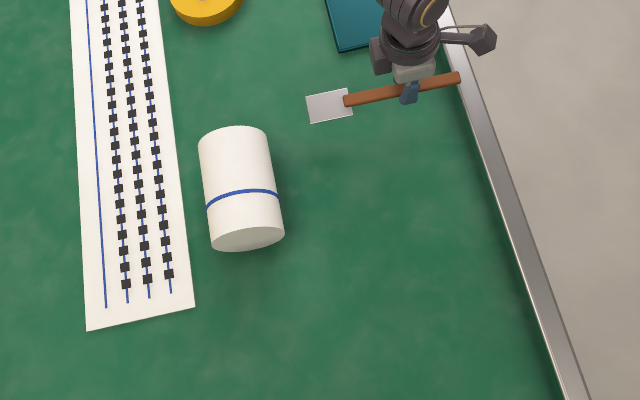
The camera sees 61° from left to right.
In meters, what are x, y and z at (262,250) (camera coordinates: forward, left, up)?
(0.732, 0.078, -0.068)

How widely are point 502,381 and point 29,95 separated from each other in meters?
0.81

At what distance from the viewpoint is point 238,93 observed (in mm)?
819

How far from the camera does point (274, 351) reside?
0.69 meters

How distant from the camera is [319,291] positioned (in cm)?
70.5

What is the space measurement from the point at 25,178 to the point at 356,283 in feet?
1.70

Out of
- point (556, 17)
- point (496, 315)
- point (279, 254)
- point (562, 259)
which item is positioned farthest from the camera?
point (556, 17)

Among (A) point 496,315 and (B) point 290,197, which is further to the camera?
(B) point 290,197

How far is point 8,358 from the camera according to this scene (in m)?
0.72

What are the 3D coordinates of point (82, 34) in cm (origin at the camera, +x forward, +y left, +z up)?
(88.5, 38.8, 27.1)

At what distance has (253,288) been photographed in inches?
28.19

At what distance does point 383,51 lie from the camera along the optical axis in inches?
24.46

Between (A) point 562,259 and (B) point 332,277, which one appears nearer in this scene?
(B) point 332,277

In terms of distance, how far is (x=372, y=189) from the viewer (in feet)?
2.44

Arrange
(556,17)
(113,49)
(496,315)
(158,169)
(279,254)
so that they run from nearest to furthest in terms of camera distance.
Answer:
1. (496,315)
2. (279,254)
3. (158,169)
4. (113,49)
5. (556,17)

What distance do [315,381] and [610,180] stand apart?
4.014 feet

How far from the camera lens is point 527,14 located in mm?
1737

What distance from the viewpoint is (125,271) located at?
2.422 ft

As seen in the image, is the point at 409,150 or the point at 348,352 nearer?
the point at 348,352

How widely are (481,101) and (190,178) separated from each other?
0.42m

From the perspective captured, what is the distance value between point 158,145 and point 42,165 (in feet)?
0.60

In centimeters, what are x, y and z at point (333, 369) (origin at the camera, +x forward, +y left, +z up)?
(67.1, -1.7, -21.0)

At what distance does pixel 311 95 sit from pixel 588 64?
1.27m
